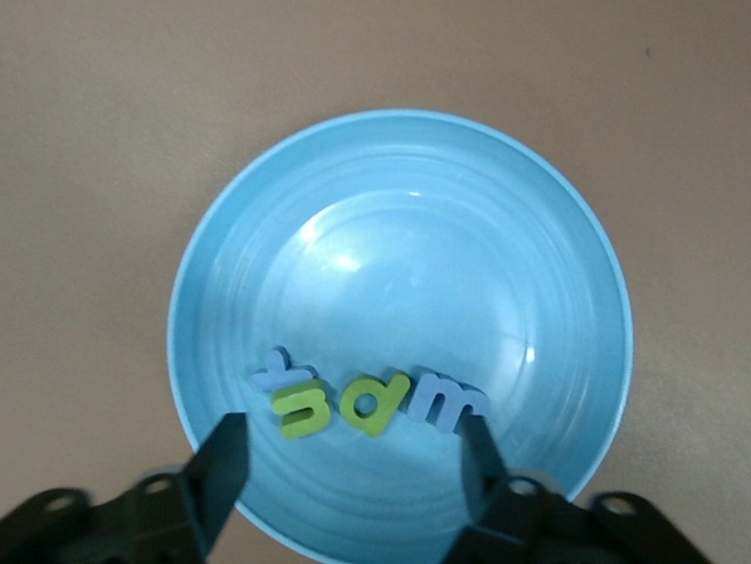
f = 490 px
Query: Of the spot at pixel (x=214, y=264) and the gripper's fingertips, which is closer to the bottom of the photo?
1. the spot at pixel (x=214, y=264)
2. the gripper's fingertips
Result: 2
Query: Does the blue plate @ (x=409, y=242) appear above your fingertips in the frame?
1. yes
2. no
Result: 1
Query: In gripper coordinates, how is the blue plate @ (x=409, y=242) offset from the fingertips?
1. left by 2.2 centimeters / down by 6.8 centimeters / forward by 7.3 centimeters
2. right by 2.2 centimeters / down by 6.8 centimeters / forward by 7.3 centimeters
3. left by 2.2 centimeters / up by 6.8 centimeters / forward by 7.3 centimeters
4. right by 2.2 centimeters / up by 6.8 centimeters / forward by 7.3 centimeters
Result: 4
